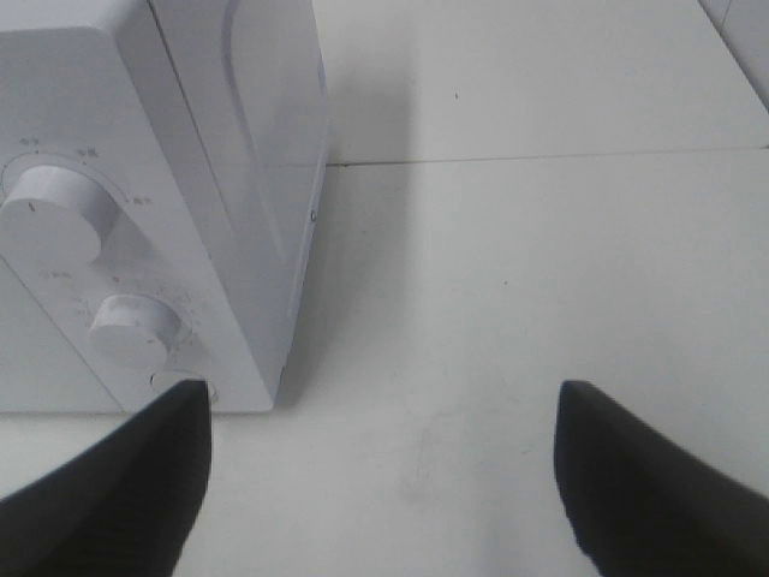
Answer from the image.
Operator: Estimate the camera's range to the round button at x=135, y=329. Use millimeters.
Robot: Close to 276 millimeters.
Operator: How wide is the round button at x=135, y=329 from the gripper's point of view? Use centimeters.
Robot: My estimate is 3.5 centimeters.
